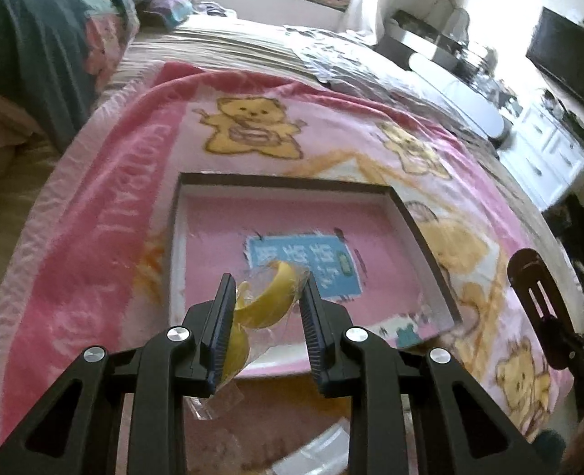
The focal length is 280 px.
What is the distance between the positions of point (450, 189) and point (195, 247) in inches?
20.85

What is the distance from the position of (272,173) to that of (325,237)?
12.7 cm

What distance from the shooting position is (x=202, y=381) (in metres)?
0.07

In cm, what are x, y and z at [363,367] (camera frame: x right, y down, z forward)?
(2.0, 3.5, 6.9)

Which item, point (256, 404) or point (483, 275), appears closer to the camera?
point (256, 404)

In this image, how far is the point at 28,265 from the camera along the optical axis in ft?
0.64

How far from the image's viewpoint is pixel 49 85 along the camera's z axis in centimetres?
20.4

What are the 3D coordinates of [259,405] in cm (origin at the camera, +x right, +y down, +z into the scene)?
(-2.3, 14.2, 20.4)

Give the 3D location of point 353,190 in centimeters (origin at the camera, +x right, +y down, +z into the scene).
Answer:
(8.8, -6.6, 38.6)

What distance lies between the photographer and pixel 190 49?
2.296 feet

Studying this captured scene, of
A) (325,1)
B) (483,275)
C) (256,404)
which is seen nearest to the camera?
(256,404)

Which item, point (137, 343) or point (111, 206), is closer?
point (137, 343)

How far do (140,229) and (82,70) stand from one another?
25.4 cm

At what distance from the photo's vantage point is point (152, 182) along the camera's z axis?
321mm

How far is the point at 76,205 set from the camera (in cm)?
26.4

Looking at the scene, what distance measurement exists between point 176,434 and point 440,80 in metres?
2.35

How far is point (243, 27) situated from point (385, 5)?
1880mm

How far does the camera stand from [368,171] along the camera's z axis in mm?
473

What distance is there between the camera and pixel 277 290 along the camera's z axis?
0.12 metres

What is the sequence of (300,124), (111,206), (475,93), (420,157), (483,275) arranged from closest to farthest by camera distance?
1. (111,206)
2. (483,275)
3. (300,124)
4. (420,157)
5. (475,93)

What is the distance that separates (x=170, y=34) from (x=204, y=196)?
0.91 m

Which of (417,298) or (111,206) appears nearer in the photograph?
(111,206)

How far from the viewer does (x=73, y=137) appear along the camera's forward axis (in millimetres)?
278
